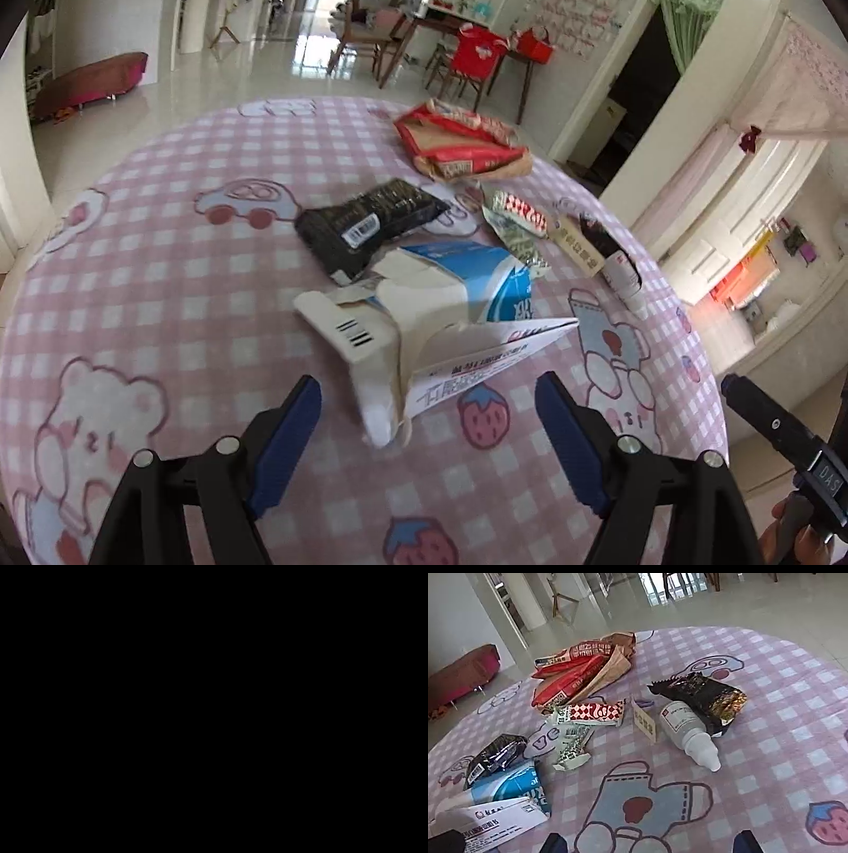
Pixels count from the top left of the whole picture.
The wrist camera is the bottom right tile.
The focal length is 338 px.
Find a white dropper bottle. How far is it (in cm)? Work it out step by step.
Position in the image: (692, 733)
Edges: (679, 749), (704, 726)
Span in pixels = sqrt((704 - 679)**2 + (749 - 726)**2) = 34 px
Physical span ~ 2.2 cm
Distance from the camera = focal length * physical span / span in pixels = 338 * 2.2 / 34 = 21.9 cm
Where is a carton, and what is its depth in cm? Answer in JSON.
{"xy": [507, 798], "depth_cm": 24.3}
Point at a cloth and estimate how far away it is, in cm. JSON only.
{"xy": [812, 755], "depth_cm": 18.8}
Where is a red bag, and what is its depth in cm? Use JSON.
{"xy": [578, 673], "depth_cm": 32.6}
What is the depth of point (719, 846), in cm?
16.8
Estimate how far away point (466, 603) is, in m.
2.55
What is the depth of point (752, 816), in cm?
17.4
